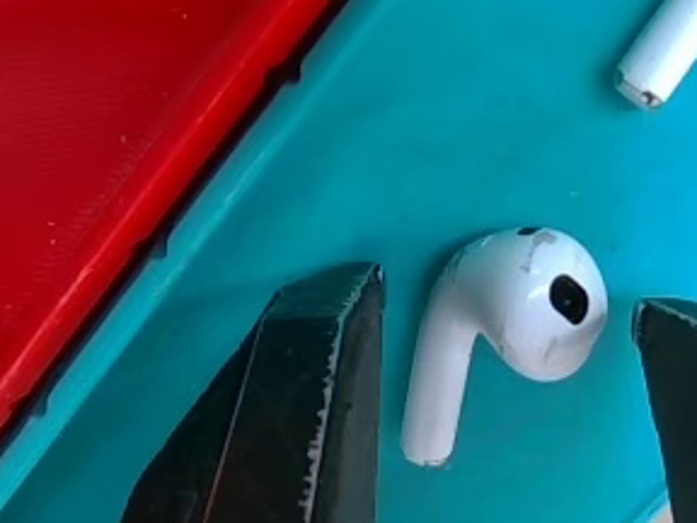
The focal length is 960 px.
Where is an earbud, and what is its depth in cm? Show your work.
Pixel: (504, 318)
Opposite edges: (409, 385), (593, 259)
Span in the image = sqrt((593 - 409)**2 + (385 - 259)**2) = 223 px
Physical span ~ 2.4 cm
Depth = focal length * physical span / span in the image = 960 * 2.4 / 223 = 10.3 cm
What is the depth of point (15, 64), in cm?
8.9
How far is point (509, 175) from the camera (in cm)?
10.1
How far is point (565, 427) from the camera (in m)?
0.112
